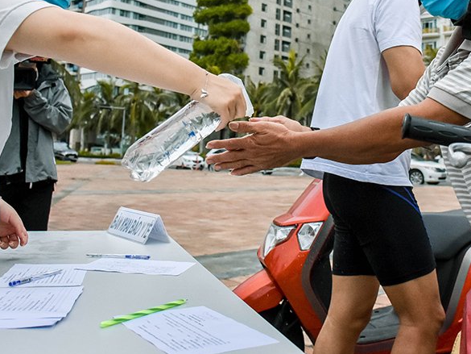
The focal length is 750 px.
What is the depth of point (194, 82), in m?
1.32
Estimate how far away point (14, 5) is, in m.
1.28
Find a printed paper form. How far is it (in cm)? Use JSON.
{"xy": [196, 332], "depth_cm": 120.7}
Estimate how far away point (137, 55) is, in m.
1.27
